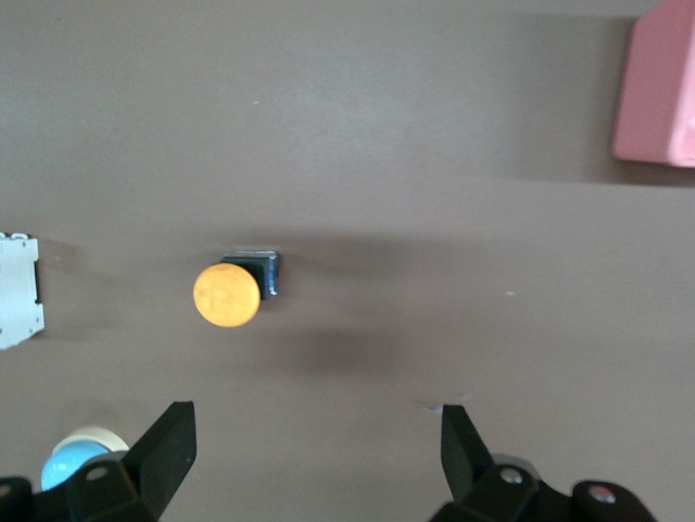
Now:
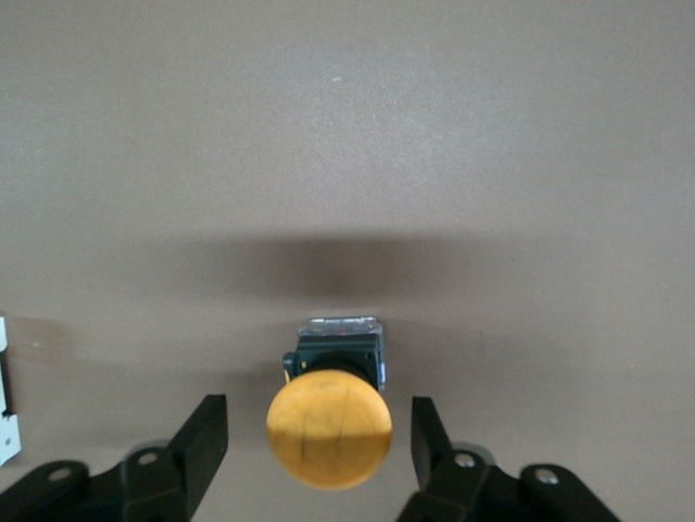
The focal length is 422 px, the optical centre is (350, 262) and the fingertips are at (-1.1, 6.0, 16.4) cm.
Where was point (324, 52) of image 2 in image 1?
[247, 86]
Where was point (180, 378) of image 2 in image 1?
[153, 284]
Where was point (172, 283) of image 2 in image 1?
[149, 224]
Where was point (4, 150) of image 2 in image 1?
[40, 131]
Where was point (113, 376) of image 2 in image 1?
[109, 281]
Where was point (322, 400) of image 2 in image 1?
[221, 277]
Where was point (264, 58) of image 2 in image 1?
[212, 87]
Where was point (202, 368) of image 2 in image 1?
[167, 279]
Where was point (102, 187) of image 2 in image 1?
[106, 159]
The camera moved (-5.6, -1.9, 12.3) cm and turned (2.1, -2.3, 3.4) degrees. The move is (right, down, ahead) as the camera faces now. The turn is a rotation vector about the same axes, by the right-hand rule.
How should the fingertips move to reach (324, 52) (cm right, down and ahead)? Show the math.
In image 1: (247, 86)
Lens distortion: small
With the camera's turn undone = (247, 86) rotated by (-2.1, 2.3, -3.4) degrees = (257, 111)
Disparity in x = 257 − 324 = -67 px
Pixels from centre = 257 − 350 = -93 px
Depth = (focal length × move right − pixels from centre × move ahead) ÷ disparity = (422 × (-5.6) − (-93) × 12.3) ÷ (-67) = (-2363.2 − (-1143.9)) ÷ (-67) = -1219.3 ÷ (-67) = 18.2 cm
Right of the camera = (x − centre x) × depth ÷ focal length = (324 − 350) × 18.2 ÷ 422 = -1.1 cm
Down from the camera = (y − centre y) × depth ÷ focal length = (52 − 262) × 18.2 ÷ 422 = -9.1 cm
From the fingertips = (right, down, depth) − fingertips = (-1.1, -9.1, 18.2) − (-1.1, 6.0, 16.4) = (0.0, -15.1, 1.8) cm
Between the fingers? no
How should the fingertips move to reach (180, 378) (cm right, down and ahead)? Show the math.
In image 1: (153, 284)
Lens distortion: small
With the camera's turn undone = (153, 284) rotated by (-2.1, 2.3, -3.4) degrees = (175, 310)
Disparity in y = 310 − 378 = -68 px
Pixels from centre = 310 − 262 = 48 px
Depth = (focal length × move down − pixels from centre × move ahead) ÷ disparity = (422 × (-1.9) − 48 × 12.3) ÷ (-68) = (-801.8 − 590.4) ÷ (-68) = -1392.2 ÷ (-68) = 20.5 cm
Right of the camera = (x − centre x) × depth ÷ focal length = (180 − 350) × 20.5 ÷ 422 = -8.3 cm
Down from the camera = (y − centre y) × depth ÷ focal length = (378 − 262) × 20.5 ÷ 422 = 5.6 cm
From the fingertips = (right, down, depth) − fingertips = (-8.3, 5.6, 20.5) − (-1.1, 6.0, 16.4) = (-7.2, -0.4, 4.1) cm
Between the fingers? no
